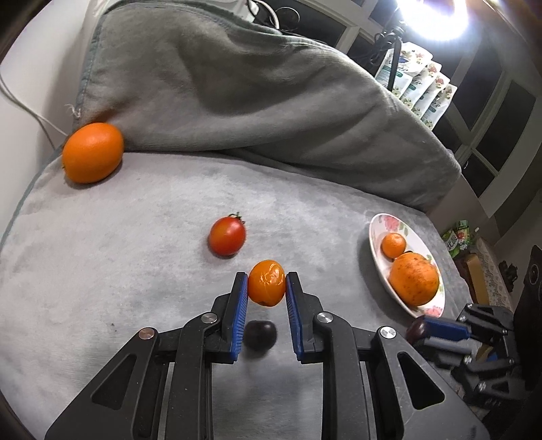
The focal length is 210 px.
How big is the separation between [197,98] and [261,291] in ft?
0.76

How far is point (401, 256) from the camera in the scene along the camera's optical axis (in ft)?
0.71

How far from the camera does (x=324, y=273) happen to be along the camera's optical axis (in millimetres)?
207

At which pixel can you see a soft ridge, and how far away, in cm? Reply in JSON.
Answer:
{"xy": [257, 101], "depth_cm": 23.1}

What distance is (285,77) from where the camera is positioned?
0.20 metres

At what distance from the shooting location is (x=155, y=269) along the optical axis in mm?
143

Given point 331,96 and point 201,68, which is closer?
point 201,68

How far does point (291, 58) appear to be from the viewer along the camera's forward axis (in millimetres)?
188

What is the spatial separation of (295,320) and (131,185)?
20.2 cm

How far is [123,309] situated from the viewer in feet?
0.36

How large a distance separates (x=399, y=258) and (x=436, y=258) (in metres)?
0.26

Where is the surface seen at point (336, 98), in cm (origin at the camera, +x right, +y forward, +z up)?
(9.6, 23.6, 17.3)

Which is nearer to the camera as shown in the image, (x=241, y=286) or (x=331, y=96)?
(x=241, y=286)

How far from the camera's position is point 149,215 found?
0.17 metres

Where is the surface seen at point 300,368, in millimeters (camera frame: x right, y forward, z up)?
(26, 132, -112)

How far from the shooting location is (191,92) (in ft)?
0.68

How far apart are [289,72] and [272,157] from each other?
0.13m
